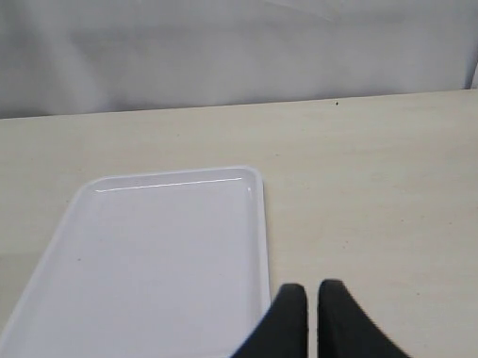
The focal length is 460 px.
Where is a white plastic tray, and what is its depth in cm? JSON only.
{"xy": [148, 283], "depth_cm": 39.1}
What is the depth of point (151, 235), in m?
0.44
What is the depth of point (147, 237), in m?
0.44
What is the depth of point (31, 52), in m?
0.63
